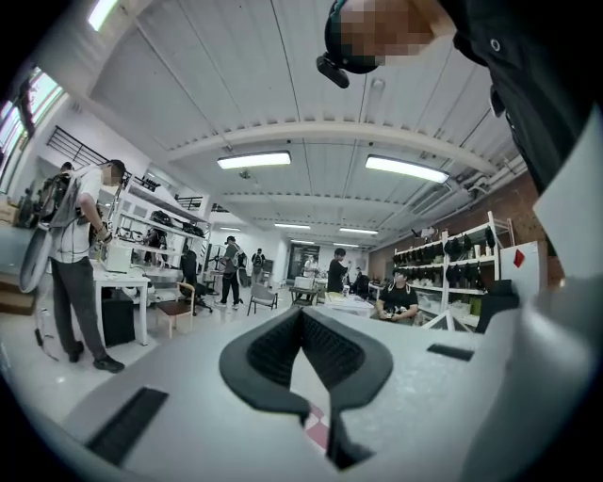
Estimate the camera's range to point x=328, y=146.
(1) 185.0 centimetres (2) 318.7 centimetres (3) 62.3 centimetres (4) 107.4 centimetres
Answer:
(1) 185.0 centimetres
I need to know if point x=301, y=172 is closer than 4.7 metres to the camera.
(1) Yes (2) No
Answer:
(1) Yes
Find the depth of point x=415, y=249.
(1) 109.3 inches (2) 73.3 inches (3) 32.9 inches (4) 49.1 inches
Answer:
(1) 109.3 inches
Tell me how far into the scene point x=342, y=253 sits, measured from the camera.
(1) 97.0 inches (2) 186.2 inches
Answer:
(1) 97.0 inches
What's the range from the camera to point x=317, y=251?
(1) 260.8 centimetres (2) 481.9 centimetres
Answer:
(2) 481.9 centimetres
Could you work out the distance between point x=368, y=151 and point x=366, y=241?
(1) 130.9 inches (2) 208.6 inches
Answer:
(1) 130.9 inches
